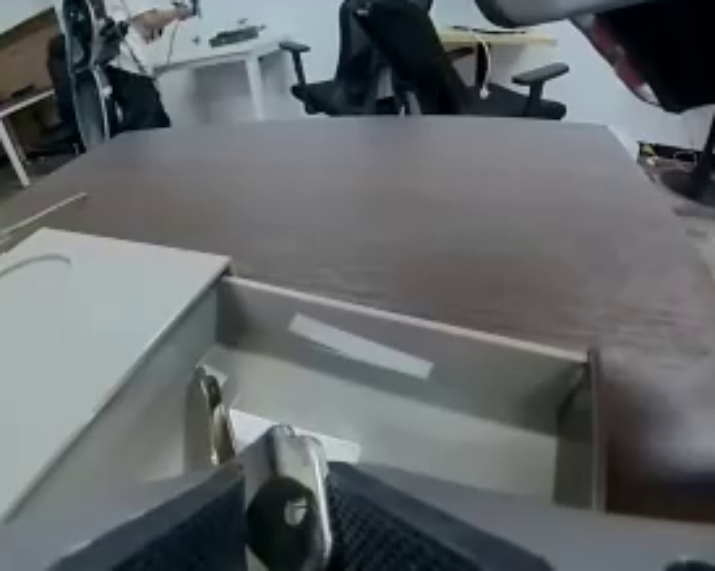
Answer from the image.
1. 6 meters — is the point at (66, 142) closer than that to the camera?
Yes
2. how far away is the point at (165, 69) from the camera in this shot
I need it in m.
2.03 meters
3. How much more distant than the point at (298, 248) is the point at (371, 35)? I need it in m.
1.04 meters
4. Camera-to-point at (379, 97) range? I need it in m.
1.83 meters
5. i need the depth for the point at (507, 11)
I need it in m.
0.09 meters
